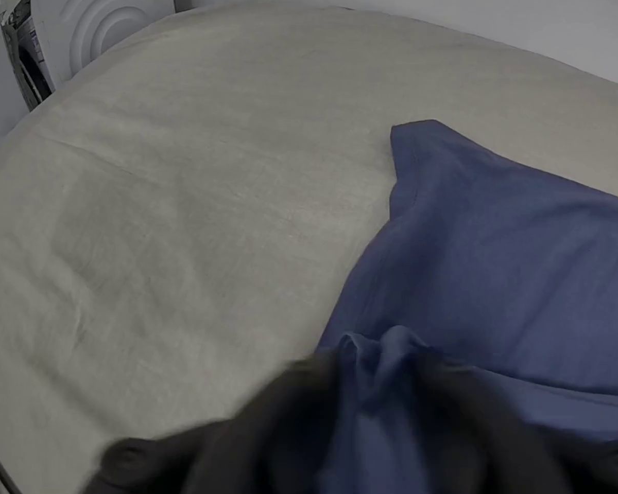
depth at the point at column 151, row 337:
16.1 centimeters
depth at the point at column 586, row 233:
15.4 centimeters
depth at the point at column 176, row 265:
18.7 centimeters
depth at the point at column 147, row 178:
24.0 centimeters
depth at the point at column 352, row 204:
19.9 centimeters
depth at the point at column 498, row 124:
24.8 centimeters
distance camera to the point at column 425, row 213:
17.5 centimeters
